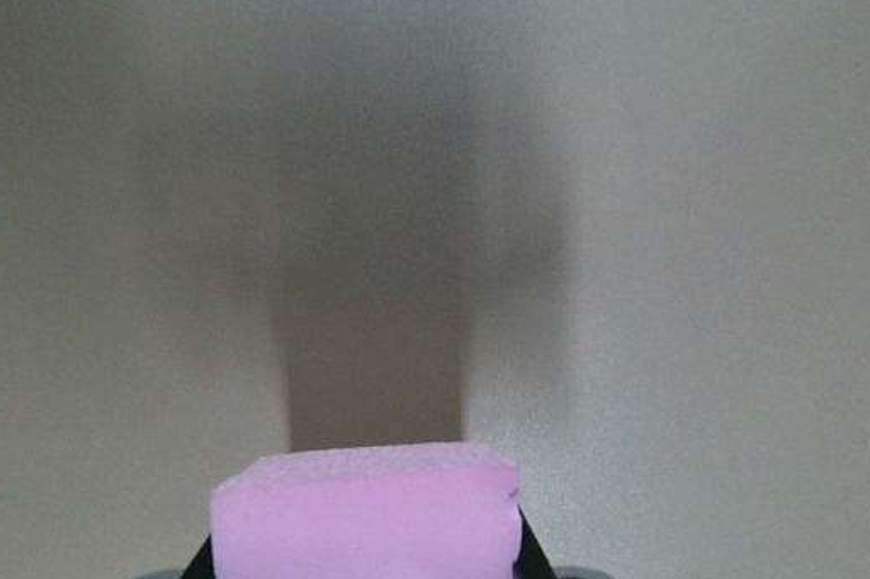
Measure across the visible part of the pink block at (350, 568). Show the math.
Real span ≈ 5.4 cm
Edges: (216, 568), (510, 568)
Span in pixels = 510 - 216 = 294 px
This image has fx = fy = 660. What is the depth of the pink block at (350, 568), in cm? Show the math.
Distance = focal length · real span / span in pixels = 660 · 5.4 / 294 = 12.1 cm
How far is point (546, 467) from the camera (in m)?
0.23
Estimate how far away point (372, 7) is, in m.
0.22
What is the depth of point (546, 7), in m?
0.22
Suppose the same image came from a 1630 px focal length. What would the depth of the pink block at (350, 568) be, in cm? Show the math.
Distance = focal length · real span / span in pixels = 1630 · 5.4 / 294 = 29.9 cm
